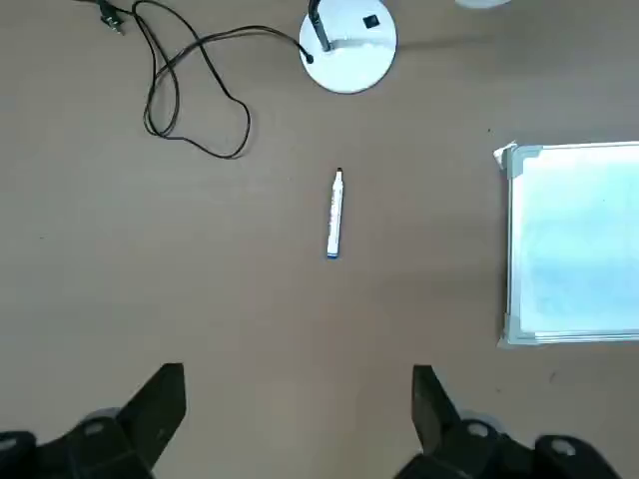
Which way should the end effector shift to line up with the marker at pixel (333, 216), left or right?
right
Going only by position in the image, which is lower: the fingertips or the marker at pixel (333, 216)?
the fingertips
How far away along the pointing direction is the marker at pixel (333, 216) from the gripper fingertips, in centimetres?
43.4 cm
